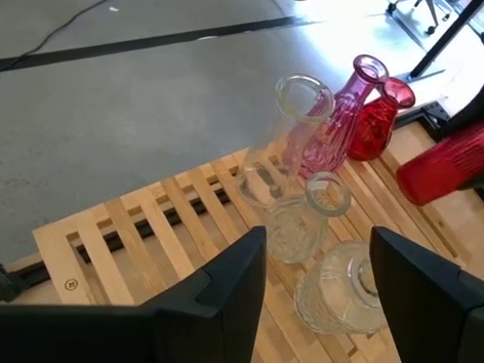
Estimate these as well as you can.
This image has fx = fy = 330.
Were the squat red vase at [375, 124] dragged directly toward the gripper, would it drift right or left in this view? -> Left
Sweeping sideways from the photo's centre, which direction gets you to the ribbed red vase at [465, 157] before you hit the edge, left or right? -> Right
Setting something down next to the squat red vase at [375, 124] but not between the ribbed red vase at [465, 157] and the squat red vase at [375, 124], which side of the squat red vase at [375, 124] should it go, right or left? -> Left
